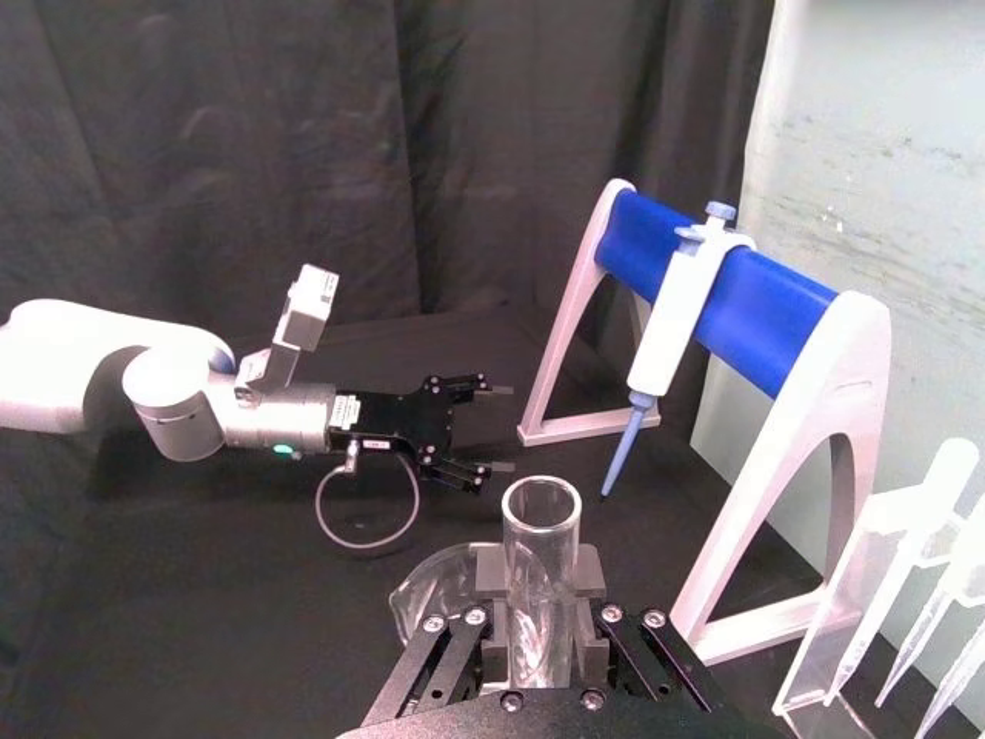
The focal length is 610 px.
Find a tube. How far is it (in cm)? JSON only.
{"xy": [542, 507], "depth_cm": 14.6}
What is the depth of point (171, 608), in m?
0.463
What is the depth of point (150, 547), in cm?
51.5
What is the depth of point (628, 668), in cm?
12.6
